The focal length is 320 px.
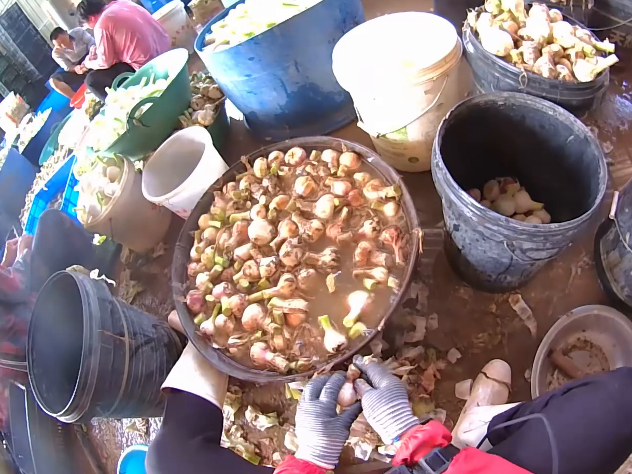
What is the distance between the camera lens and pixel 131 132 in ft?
3.018

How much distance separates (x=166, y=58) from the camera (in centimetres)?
114.1

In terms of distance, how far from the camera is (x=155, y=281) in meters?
1.060

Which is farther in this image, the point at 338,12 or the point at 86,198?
the point at 86,198

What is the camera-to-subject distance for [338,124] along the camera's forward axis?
1.013 meters

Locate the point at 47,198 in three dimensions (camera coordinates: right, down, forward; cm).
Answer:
(-162.8, -19.8, 141.5)

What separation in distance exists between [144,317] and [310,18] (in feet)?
2.954

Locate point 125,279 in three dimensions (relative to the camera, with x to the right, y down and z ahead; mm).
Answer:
(-760, 173, 1113)

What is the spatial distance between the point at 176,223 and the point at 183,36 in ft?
5.193

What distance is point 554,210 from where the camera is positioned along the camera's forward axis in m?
0.586

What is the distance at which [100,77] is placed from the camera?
1361 mm

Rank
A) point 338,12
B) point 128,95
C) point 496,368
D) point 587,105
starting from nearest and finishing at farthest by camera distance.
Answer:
point 587,105 → point 496,368 → point 338,12 → point 128,95

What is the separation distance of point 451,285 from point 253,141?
0.924 meters

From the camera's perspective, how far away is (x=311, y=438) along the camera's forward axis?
0.402 meters

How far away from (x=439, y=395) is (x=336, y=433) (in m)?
0.349

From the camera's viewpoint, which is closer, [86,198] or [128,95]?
[86,198]

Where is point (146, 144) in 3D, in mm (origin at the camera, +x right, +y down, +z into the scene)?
(-626, -326, 1021)

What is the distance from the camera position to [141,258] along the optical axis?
1.146 metres

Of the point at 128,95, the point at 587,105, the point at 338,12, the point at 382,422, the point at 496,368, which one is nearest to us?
the point at 382,422

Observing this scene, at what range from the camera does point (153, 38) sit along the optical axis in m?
1.489

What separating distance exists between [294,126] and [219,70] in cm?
31.5

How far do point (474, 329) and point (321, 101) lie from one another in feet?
2.511

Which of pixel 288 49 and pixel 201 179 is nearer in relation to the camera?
pixel 288 49
